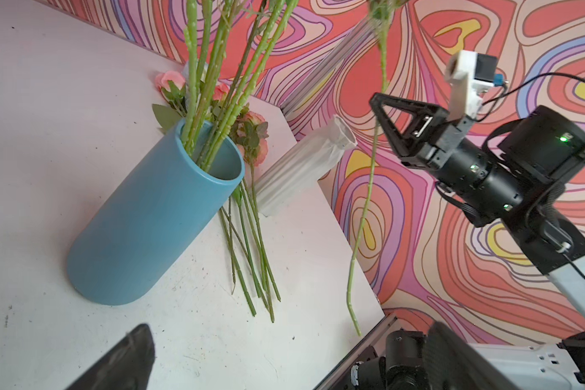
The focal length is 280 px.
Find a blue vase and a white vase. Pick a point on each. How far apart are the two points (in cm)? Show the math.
Blue vase: pixel (167, 199), depth ≈ 23.2 cm
White vase: pixel (316, 153), depth ≈ 52.0 cm
Offset in the image plane ≈ 16.3 cm
Depth offset = 52.0 − 23.2 = 28.8 cm
Straight-line distance = √(offset in the image plane² + depth offset²) = √(16.3² + 28.8²) = 33.1 cm
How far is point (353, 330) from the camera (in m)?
0.62
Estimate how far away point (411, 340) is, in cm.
49.0
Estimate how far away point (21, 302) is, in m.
0.27
